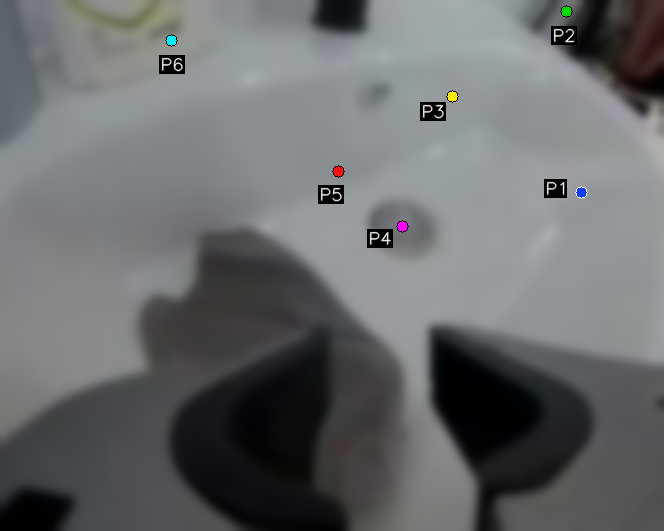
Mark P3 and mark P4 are 5.5 inches apart.
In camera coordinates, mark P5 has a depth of 8.6 inches.
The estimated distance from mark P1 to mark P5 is 11.6 inches.
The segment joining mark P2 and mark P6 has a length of 28.0 inches.
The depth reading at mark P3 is 8.3 inches.
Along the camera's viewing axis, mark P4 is 9.3 inches out.
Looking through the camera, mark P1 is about 9.2 inches away.
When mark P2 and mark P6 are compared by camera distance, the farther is mark P2.
